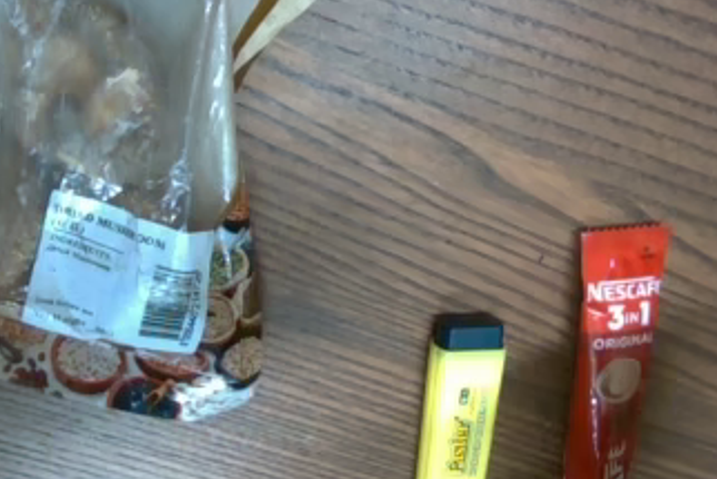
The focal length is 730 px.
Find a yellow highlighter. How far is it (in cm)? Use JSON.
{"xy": [466, 348], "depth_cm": 23.8}
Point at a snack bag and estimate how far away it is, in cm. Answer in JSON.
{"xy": [1, 228], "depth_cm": 18.6}
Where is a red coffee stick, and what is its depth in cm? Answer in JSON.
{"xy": [624, 250], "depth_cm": 24.7}
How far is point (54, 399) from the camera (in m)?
0.234
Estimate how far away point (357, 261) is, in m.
0.236
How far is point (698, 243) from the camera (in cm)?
25.6
